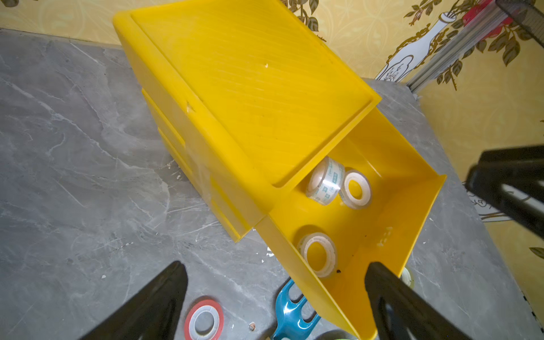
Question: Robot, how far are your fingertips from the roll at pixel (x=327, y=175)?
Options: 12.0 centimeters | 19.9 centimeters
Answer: 12.0 centimeters

